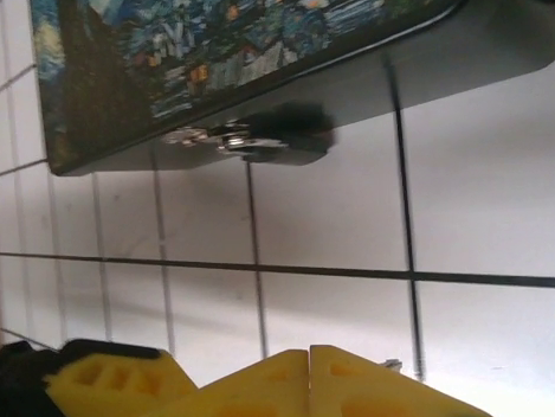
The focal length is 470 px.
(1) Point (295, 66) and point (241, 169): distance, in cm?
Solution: Roughly 15.0 centimetres
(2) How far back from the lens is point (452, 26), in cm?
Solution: Roughly 10.3 centimetres
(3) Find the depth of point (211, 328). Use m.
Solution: Roughly 0.309 metres
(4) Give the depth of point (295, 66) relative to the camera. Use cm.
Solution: Roughly 13.0 centimetres
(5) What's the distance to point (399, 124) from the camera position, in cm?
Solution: Roughly 20.2 centimetres
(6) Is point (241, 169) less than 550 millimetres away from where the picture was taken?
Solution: Yes
